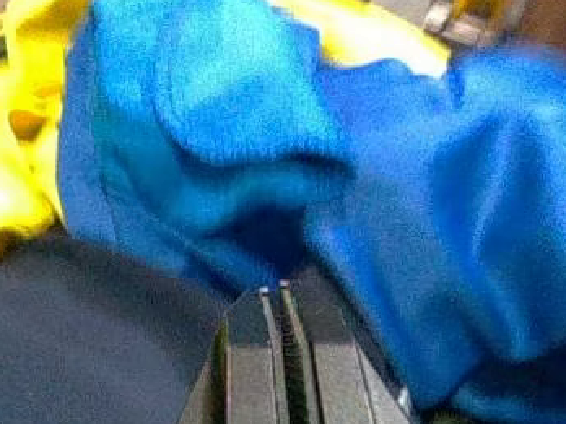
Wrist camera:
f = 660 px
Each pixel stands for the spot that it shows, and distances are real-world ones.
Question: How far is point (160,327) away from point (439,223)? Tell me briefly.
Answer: Roughly 8.0 centimetres.

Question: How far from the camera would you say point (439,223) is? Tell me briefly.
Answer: Around 17.8 centimetres.

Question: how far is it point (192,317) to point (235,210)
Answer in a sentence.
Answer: That's roughly 3.2 centimetres.

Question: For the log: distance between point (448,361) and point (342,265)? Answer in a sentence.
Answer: The distance is about 3.7 centimetres.

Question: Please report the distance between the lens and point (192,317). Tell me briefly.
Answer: Depth: 18.0 centimetres.

